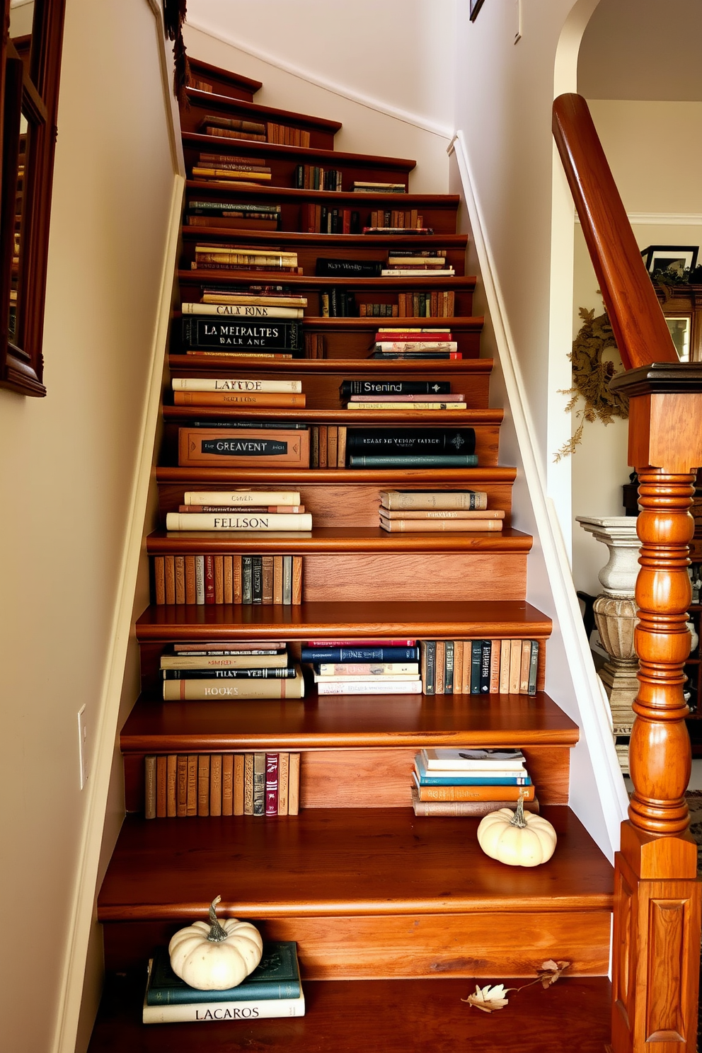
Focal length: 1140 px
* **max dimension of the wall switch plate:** 0.4 ft
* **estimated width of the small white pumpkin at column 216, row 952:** 0.5 ft
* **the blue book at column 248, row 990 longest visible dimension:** 0.8 ft
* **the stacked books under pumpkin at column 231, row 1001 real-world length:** 0.8 ft
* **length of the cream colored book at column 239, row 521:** 1.0 ft
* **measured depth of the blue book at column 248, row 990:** 5.6 ft
